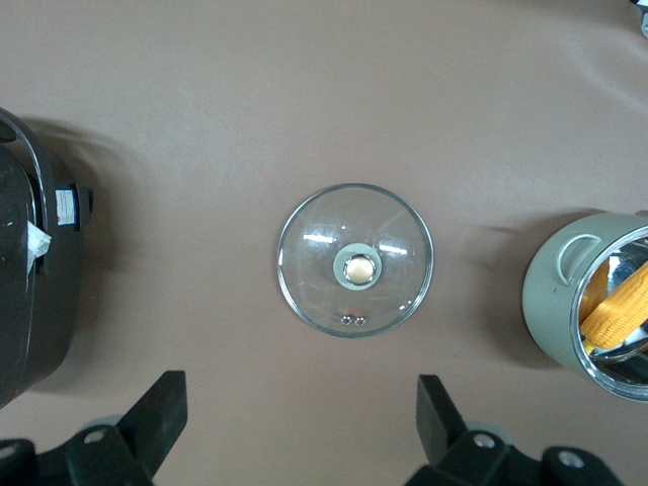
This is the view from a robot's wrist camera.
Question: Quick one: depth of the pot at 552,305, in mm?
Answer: 530 mm

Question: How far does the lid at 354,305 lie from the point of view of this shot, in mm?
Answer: 615 mm

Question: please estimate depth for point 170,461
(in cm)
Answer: 63.9 cm

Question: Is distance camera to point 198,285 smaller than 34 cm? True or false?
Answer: false

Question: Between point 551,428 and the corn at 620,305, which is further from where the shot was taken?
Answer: point 551,428

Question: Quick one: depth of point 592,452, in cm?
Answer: 66.1 cm

